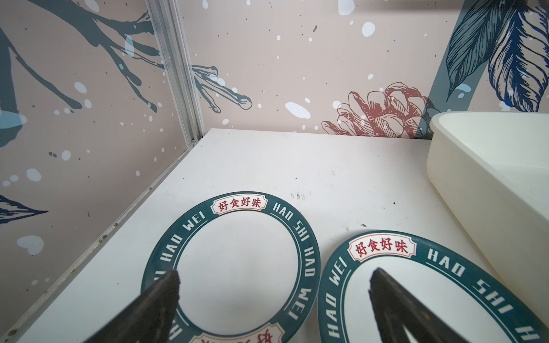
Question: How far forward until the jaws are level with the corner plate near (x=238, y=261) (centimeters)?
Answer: 8.8 cm

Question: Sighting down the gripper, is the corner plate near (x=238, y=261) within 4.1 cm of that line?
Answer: No

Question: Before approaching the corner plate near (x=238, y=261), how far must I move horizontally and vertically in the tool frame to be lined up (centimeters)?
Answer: 3.7 cm left, 9.6 cm down

